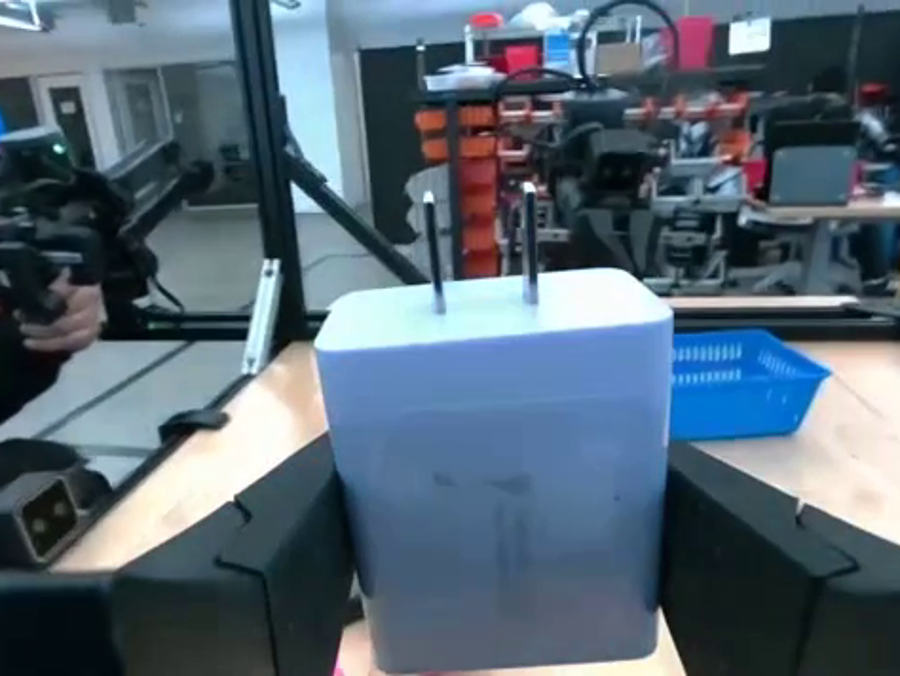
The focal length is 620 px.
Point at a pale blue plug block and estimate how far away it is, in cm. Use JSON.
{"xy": [498, 456], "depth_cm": 8.0}
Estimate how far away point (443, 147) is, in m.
2.960
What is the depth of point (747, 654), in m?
0.070
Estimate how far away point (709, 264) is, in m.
2.408
